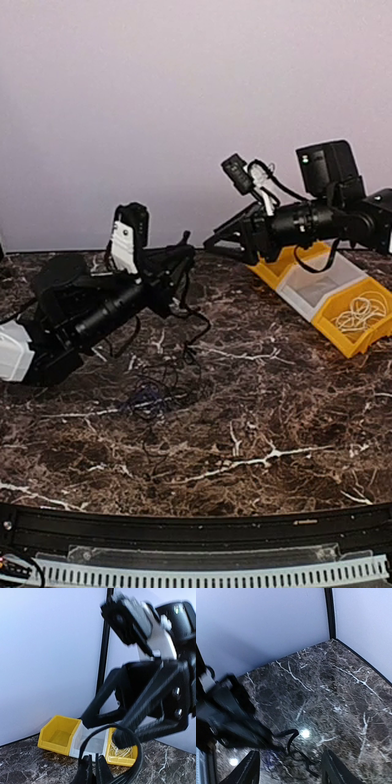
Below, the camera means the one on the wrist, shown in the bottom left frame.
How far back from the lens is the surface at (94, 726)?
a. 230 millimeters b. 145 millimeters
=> b
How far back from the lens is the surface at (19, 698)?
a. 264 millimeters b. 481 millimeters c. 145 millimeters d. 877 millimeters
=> b
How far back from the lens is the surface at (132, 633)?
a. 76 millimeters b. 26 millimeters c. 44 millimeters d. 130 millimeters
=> d
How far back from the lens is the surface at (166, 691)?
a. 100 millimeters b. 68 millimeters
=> a
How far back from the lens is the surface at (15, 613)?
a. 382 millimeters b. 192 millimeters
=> a
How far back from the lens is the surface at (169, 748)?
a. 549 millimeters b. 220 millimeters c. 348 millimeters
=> a
